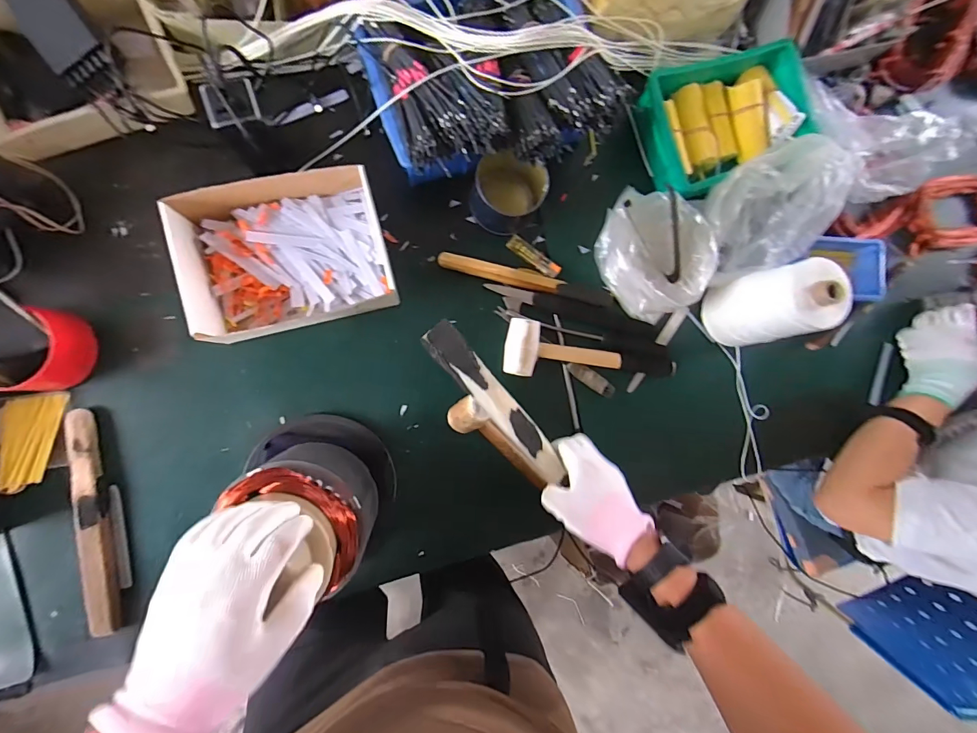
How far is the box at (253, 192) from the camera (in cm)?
54.1
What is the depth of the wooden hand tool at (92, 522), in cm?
52.1
